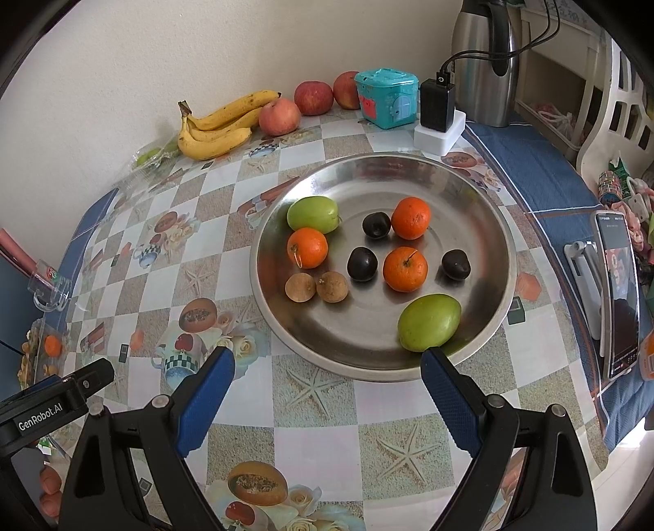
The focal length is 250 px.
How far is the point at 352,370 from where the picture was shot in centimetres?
15.2

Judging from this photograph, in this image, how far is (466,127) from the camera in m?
0.30

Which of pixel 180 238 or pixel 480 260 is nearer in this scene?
pixel 480 260

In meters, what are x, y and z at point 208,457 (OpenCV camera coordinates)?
(-0.102, 0.154, 0.162)

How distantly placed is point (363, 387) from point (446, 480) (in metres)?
0.10

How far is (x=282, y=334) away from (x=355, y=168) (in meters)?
0.19

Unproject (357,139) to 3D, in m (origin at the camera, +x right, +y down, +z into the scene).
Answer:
(0.046, -0.207, 0.323)

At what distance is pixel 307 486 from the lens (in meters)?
0.14

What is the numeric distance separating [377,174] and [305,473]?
0.29 meters

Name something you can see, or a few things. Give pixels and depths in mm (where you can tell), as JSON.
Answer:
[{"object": "round steel plate", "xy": [482, 204], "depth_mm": 196}, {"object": "stand", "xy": [617, 290]}, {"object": "teal box", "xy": [386, 98], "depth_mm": 275}]

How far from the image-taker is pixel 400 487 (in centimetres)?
12.8

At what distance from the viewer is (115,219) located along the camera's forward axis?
1.282 ft

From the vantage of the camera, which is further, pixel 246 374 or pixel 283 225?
pixel 283 225

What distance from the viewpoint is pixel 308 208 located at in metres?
0.22

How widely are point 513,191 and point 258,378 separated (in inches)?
13.52

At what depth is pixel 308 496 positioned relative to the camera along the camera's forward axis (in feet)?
0.45

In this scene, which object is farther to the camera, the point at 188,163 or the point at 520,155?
the point at 188,163

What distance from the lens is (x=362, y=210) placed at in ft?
0.83
